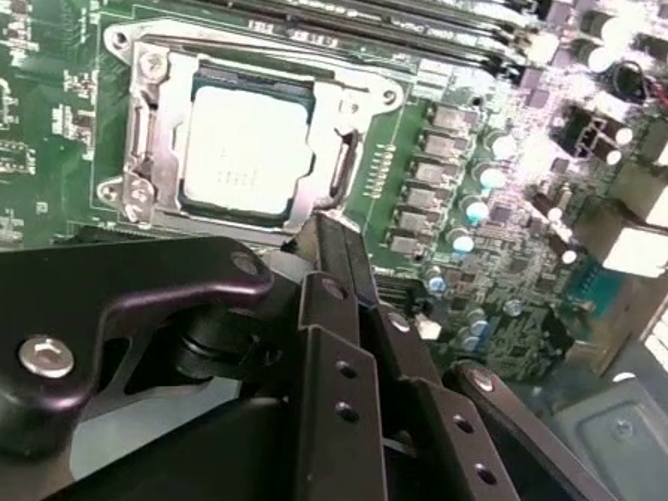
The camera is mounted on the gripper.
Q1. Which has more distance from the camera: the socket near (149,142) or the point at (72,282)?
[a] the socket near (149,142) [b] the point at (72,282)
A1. [a]

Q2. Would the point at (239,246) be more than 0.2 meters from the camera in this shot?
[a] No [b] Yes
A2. [a]

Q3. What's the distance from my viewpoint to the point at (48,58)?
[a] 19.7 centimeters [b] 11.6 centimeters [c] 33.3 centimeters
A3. [a]

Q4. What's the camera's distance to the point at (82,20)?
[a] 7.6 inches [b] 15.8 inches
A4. [a]

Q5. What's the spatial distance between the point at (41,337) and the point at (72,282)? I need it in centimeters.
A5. 1.4 centimeters

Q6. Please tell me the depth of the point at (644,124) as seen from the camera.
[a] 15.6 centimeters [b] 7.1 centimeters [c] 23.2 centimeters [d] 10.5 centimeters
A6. [c]

